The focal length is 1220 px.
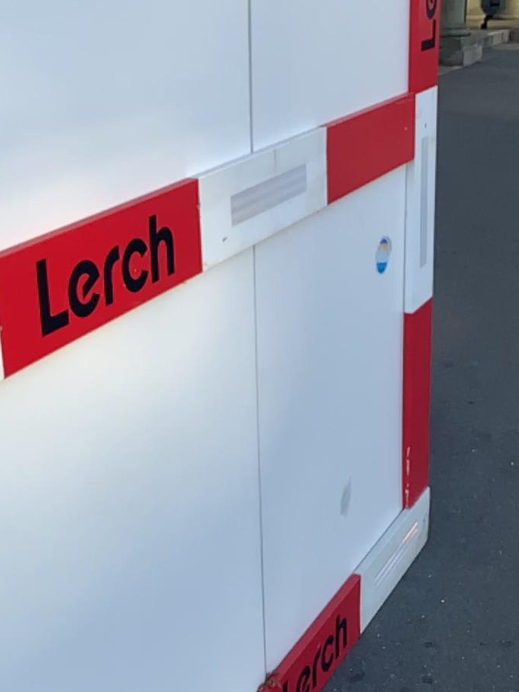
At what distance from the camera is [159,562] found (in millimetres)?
1906

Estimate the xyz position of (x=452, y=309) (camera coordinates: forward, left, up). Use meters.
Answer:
(4.75, -0.74, 0.14)

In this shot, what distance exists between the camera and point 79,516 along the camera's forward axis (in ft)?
5.50

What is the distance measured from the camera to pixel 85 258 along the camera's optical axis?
1.59 m

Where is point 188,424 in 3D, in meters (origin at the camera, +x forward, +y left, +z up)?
(1.94, 0.11, -0.12)

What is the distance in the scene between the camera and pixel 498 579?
291 cm

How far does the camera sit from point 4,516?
1.52m

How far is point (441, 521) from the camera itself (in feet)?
10.5

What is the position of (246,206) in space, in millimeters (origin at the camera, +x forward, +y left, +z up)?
(2019, 22, 231)

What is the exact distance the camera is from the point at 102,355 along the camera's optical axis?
1.68 metres

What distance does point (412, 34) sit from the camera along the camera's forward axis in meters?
2.60

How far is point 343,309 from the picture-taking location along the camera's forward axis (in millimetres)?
2455
